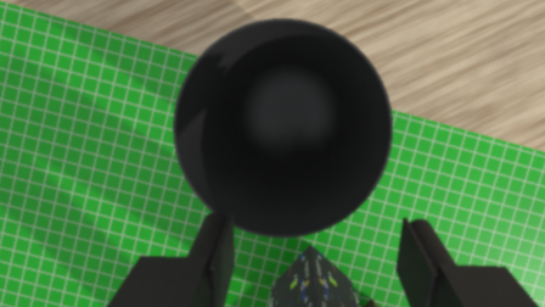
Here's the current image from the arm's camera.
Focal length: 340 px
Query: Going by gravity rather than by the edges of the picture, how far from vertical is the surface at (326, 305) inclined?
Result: 0°
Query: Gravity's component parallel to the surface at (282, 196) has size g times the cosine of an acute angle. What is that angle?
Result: 1°
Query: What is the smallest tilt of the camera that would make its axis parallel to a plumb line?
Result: 9°
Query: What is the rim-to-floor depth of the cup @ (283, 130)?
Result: 127 millimetres
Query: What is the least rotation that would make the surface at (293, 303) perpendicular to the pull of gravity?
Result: 90°
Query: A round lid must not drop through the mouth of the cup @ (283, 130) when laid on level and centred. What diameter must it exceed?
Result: 89 millimetres
